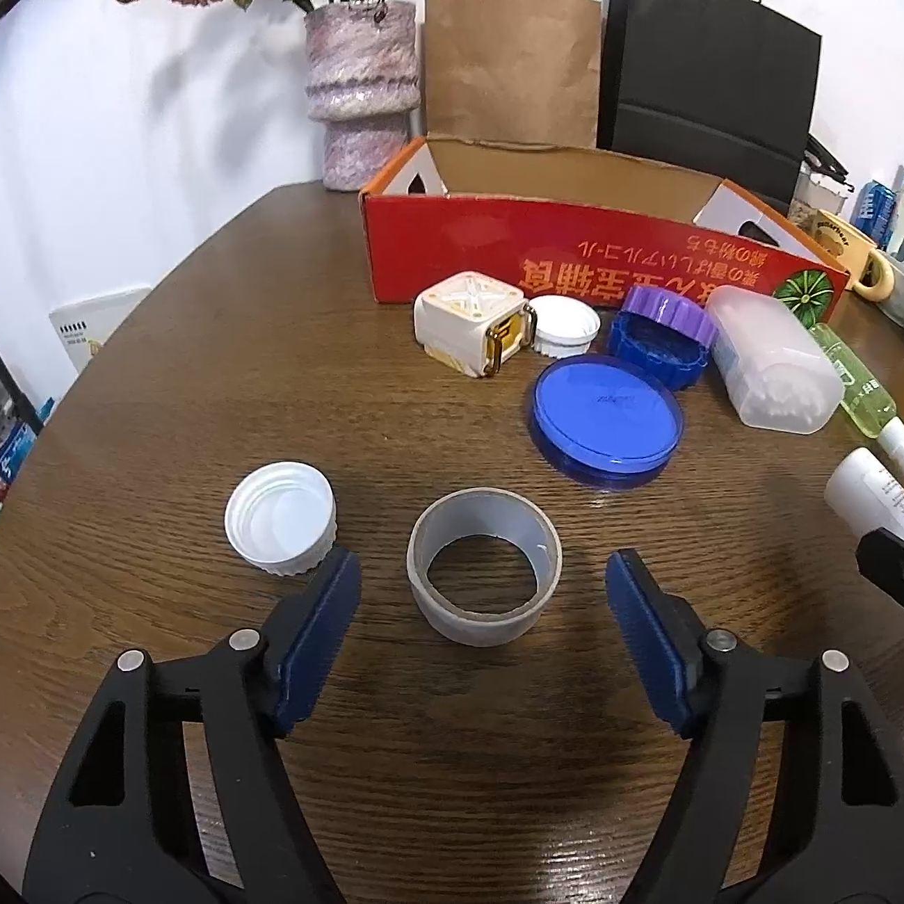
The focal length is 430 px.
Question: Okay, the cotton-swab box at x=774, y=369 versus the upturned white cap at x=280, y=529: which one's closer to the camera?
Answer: Going with the upturned white cap.

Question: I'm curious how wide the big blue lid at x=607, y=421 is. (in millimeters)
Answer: My estimate is 64 millimeters.

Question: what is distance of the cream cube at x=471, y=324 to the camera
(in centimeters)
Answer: That's 18.1 centimeters.

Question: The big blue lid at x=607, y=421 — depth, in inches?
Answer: Approximately 6.6 inches.

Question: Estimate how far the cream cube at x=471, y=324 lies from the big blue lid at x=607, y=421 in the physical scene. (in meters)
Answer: The distance is about 0.071 meters.

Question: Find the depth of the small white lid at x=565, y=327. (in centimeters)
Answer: It's about 20.8 centimeters away.

